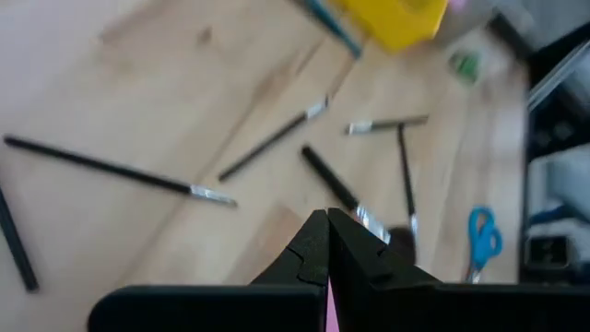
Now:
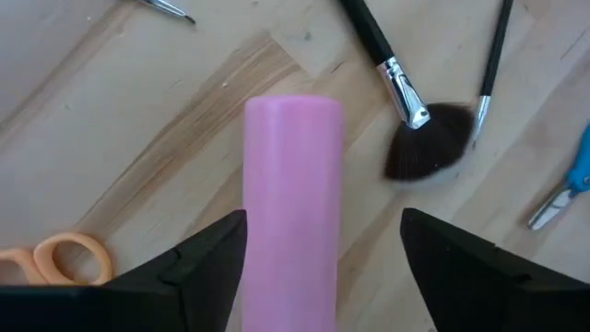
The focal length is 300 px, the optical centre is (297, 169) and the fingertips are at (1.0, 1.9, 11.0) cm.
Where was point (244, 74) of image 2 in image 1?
[275, 232]
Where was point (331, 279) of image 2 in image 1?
out of view
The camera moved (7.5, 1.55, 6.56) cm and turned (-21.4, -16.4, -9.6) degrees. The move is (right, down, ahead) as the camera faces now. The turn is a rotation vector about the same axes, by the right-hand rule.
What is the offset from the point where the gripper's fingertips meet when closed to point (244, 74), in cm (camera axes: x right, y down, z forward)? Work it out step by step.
In image 1: (275, 232)
Lens distortion: small
With the camera's turn undone = (275, 232) rotated by (21.4, 16.4, 9.6) degrees = (362, 121)
Parallax in x = 362 - 244 = 118 px
Pixels from centre = 362 - 297 = 65 px
Depth = (focal length * move right - pixels from centre * move ahead) / parallax = (300 * 7.5 - 65 * 6.56) / 118 = (2250 - 426.4) / 118 = 1823.6 / 118 = 15.5 cm
Right of the camera = (x - centre x) * depth / focal length = (244 - 297) * 15.5 / 300 = -2.7 cm
Down from the camera = (y - centre y) * depth / focal length = (74 - 169) * 15.5 / 300 = -4.9 cm
Offset = (right, down, depth) - fingertips = (-2.7, -4.9, 15.5) - (1.0, 1.9, 11.0) = (-3.7, -6.8, 4.5) cm
Between the fingers? no
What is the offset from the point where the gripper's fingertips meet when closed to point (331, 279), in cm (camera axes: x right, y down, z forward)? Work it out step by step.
In image 1: out of view, so can't triangulate
Depth by eye ≈ 13.5 cm
Right of the camera = (x - centre x) * depth / focal length = (331 - 297) * 13.5 / 300 = 1.5 cm
Down from the camera = (y - centre y) * depth / focal length = (279 - 169) * 13.5 / 300 = 5.0 cm
Offset = (right, down, depth) - fingertips = (1.5, 5.0, 13.5) - (1.0, 1.9, 11.0) = (0.5, 3.1, 2.5) cm
Between the fingers? no
